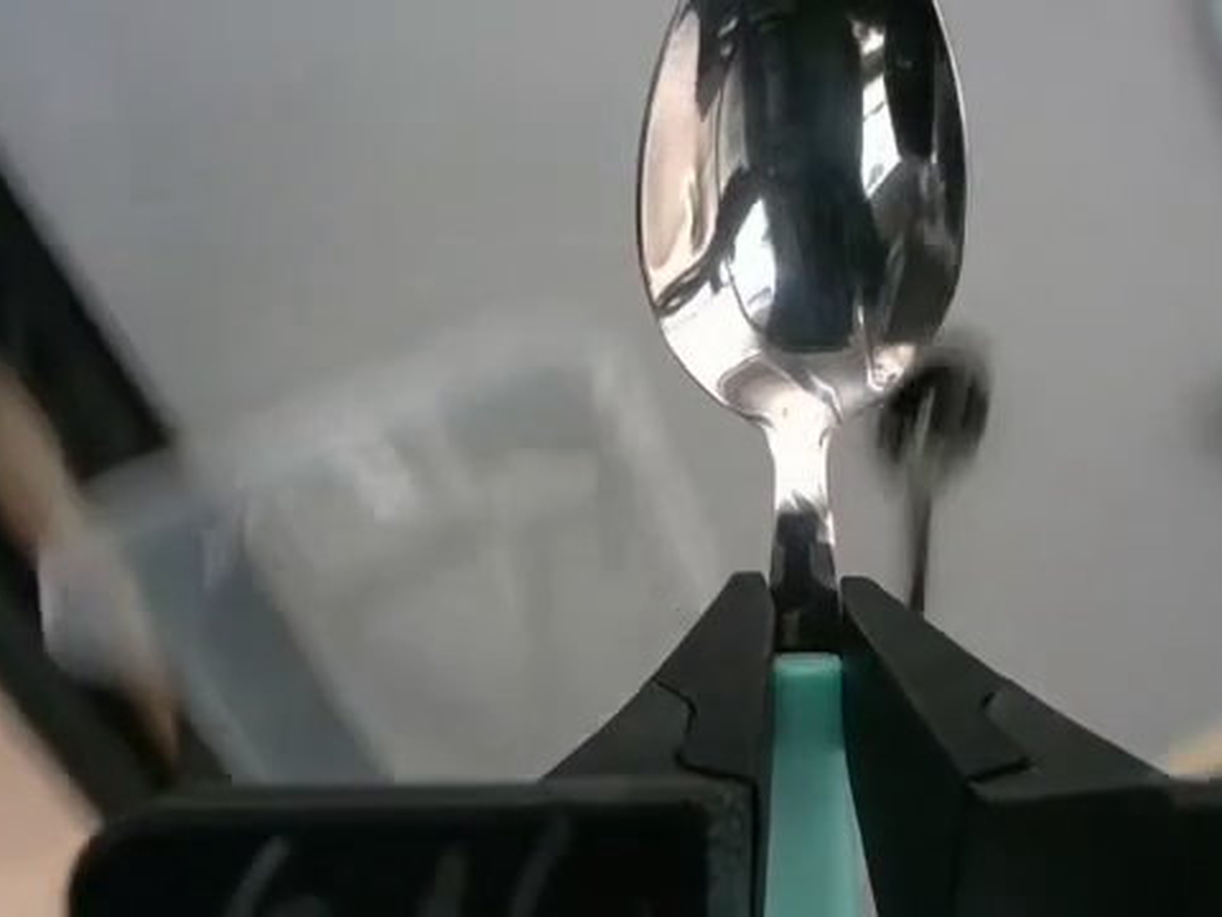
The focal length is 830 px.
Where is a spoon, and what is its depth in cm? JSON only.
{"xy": [803, 128], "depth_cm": 9.7}
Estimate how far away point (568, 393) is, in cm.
26.4
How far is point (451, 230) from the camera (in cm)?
24.6
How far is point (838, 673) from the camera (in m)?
0.09
